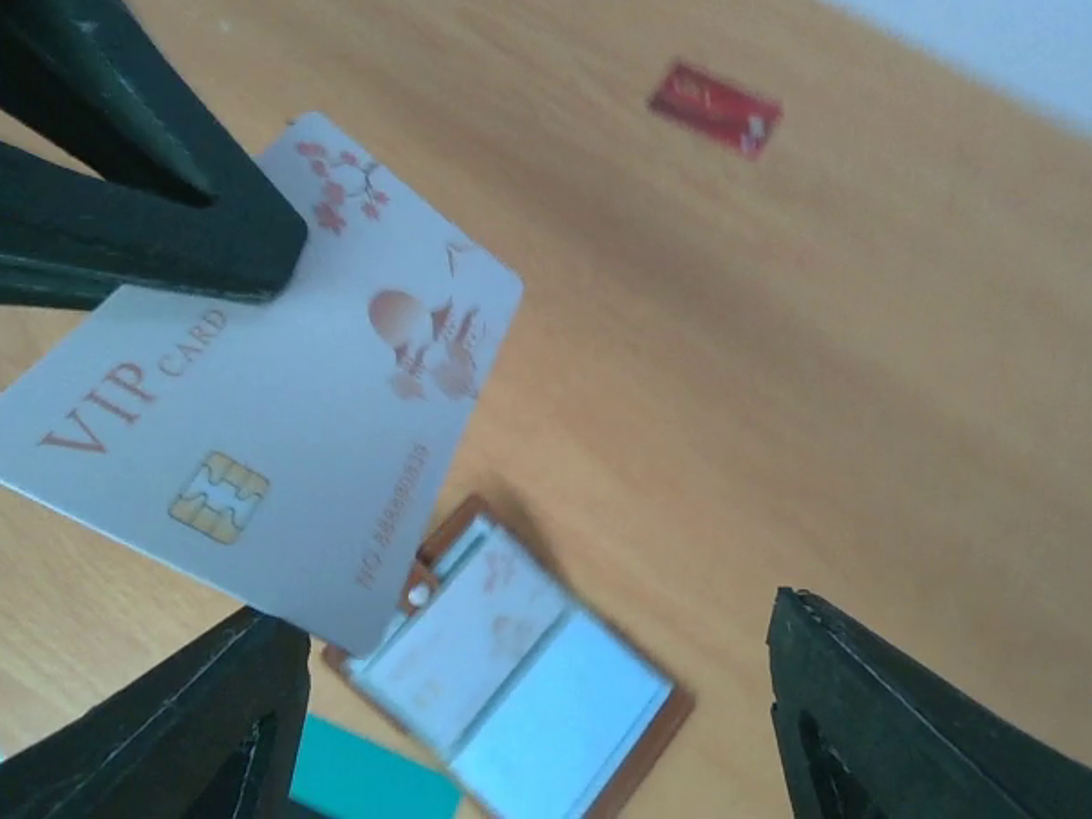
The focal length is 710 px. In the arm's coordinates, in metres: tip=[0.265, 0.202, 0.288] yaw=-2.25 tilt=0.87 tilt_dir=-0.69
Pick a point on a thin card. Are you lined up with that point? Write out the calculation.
Thin card: pixel (263, 447)
Where the gripper would land, going straight down: (527, 680)
Offset right in the picture ≈ -0.039 m
Offset up in the picture ≈ 0.025 m
Picture right, in the arm's axes = (cos(yaw), sin(yaw)) = (cos(-2.25), sin(-2.25)) = (-0.628, -0.778)
Picture up, in the arm's axes = (-sin(yaw), cos(yaw)) = (0.778, -0.628)
Move = offset right × picture right + offset up × picture up = -0.039 × (-0.628, -0.778) + 0.025 × (0.778, -0.628) = (0.044, 0.015) m
New position = tip + move = (0.265, 0.202) + (0.044, 0.015) = (0.309, 0.217) m
Length of the move = √(0.044² + 0.015²) = 0.046 m
Lined up (within 0.02 m)? 0.046 ≥ 0.02, so no
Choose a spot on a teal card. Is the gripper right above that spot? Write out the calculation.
Teal card: pixel (348, 778)
Where the gripper would land, going straight down: (527, 680)
Offset right in the picture ≈ -0.084 m
Offset up in the picture ≈ -0.044 m
Picture right, in the arm's axes = (cos(yaw), sin(yaw)) = (cos(-2.25), sin(-2.25)) = (-0.628, -0.778)
Picture up, in the arm's axes = (-sin(yaw), cos(yaw)) = (0.778, -0.628)
Move = offset right × picture right + offset up × picture up = -0.084 × (-0.628, -0.778) + (-0.044) × (0.778, -0.628) = (0.019, 0.093) m
New position = tip + move = (0.265, 0.202) + (0.019, 0.093) = (0.284, 0.295) m
Length of the move = √(0.019² + 0.093²) = 0.095 m
Lined up (within 0.02 m)? 0.095 ≥ 0.02, so no
